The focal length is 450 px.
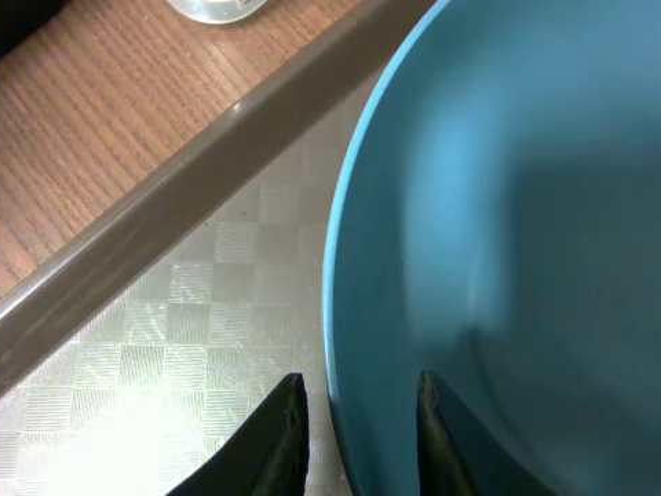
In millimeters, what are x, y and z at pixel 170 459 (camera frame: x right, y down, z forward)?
(-45, 60, 128)

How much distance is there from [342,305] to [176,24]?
120 mm

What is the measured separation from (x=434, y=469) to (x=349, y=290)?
0.04 metres

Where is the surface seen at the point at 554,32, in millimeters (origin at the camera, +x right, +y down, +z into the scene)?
(56, -54, 109)

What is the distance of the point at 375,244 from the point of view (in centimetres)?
9.9

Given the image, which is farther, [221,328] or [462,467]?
[221,328]

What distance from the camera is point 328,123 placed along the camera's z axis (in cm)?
14.3

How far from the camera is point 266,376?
0.13m

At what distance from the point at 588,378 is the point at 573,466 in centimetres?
2.4

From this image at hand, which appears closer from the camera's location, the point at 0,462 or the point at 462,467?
the point at 462,467

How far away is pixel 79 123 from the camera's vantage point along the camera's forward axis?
0.14 metres

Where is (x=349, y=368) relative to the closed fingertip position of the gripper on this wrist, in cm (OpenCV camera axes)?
(-0.1, -1.1, -1.0)

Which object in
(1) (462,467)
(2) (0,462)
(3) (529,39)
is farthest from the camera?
(2) (0,462)

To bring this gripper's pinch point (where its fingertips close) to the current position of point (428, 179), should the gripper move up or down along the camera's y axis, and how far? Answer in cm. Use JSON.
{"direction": "up", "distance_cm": 5.1}

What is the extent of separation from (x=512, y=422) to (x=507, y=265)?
43mm

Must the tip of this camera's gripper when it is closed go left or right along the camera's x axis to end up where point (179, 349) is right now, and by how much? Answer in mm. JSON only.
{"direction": "left", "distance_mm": 48}

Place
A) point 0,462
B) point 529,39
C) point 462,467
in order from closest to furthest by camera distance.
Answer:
point 462,467
point 529,39
point 0,462

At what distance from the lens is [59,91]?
0.15 meters

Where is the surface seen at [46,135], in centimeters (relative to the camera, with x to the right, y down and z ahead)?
(-9.0, -3.6, 14.5)

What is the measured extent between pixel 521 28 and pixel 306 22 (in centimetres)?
7.4

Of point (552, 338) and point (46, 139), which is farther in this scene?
point (46, 139)

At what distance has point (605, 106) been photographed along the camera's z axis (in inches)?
4.73

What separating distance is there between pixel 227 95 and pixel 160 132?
0.080 feet

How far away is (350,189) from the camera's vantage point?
89 millimetres

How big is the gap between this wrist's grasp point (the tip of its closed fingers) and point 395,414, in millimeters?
10

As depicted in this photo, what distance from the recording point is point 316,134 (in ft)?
0.47

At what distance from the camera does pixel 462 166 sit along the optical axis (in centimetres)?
11.4
